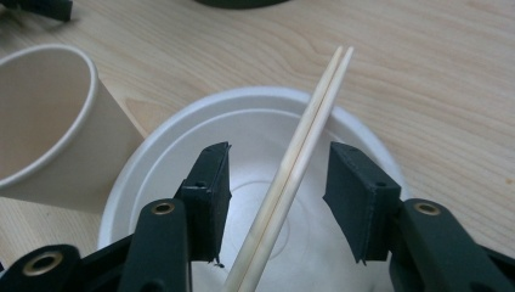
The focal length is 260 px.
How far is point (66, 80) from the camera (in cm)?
14.1
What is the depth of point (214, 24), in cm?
24.7
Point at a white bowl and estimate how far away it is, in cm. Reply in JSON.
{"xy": [247, 117], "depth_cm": 15.0}
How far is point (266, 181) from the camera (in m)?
0.165
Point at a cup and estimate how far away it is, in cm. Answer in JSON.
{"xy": [71, 136], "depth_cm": 9.9}
